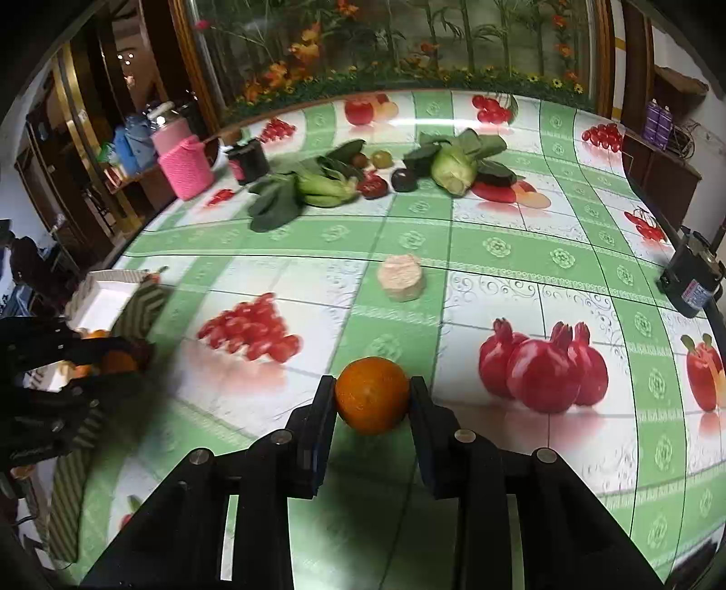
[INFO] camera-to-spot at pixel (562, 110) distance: 26 cm
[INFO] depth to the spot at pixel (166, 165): 33 cm
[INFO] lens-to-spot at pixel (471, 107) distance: 31 cm
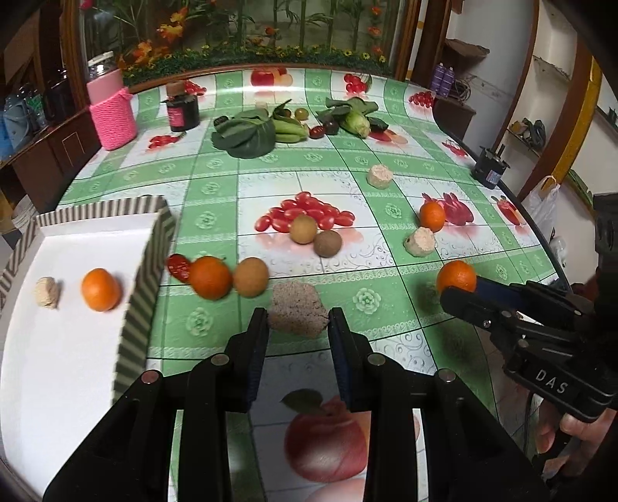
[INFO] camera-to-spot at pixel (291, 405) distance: 13 cm
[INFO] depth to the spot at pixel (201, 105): 40 cm
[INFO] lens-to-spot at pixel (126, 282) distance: 16 cm
